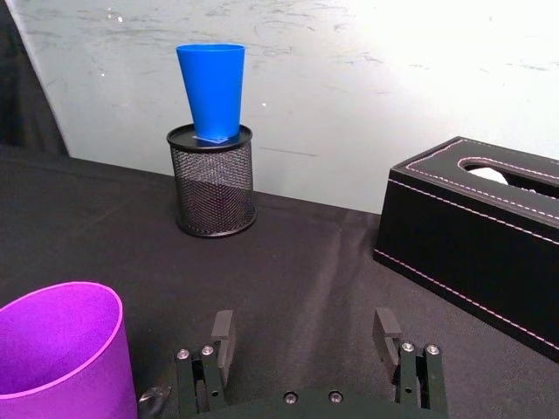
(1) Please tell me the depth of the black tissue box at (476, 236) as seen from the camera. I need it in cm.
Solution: The camera is 24.6 cm from the black tissue box at (476, 236).
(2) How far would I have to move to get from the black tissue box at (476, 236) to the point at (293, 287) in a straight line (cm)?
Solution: About 14.7 cm, straight-line.
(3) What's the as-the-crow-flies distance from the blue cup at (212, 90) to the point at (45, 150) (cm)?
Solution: The distance is about 83.5 cm.
